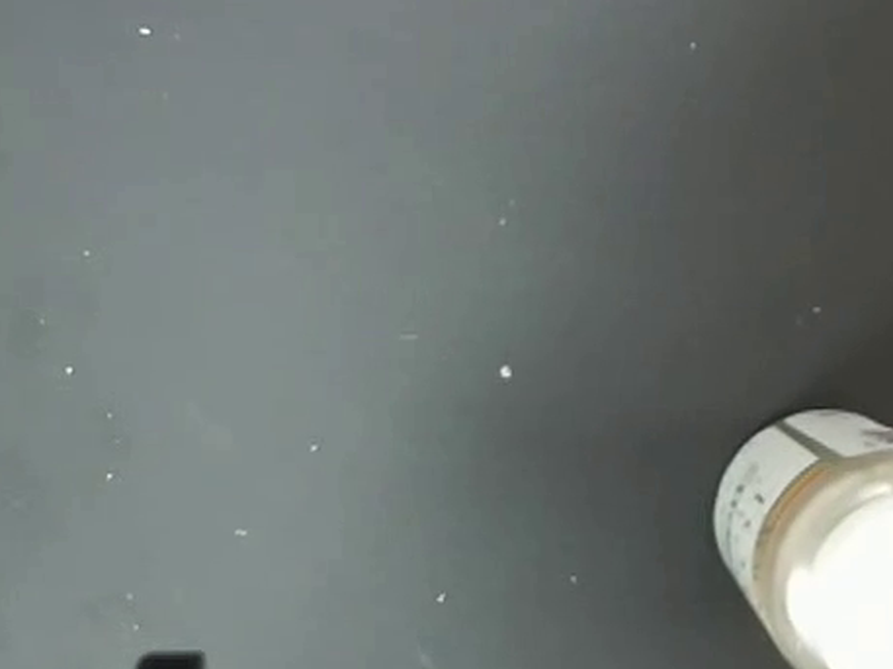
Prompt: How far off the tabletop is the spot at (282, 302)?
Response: It's 0 mm up.

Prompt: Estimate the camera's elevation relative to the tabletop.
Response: The camera is at 361 mm.

